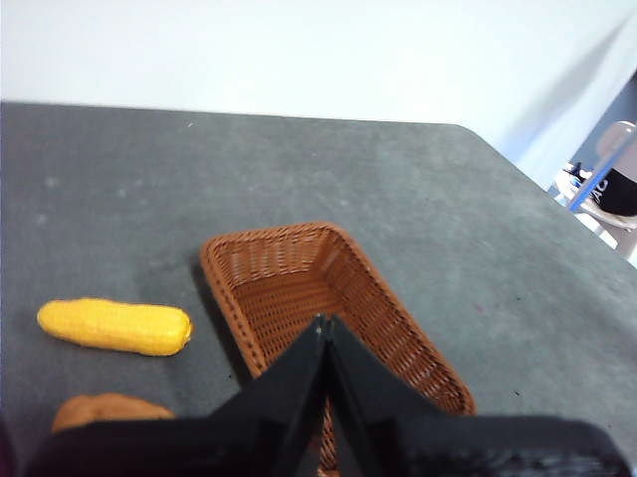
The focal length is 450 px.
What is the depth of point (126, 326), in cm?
41.9
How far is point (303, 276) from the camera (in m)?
0.582
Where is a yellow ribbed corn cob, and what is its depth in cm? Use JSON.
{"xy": [153, 330], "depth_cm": 42.3}
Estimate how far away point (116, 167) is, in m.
0.640
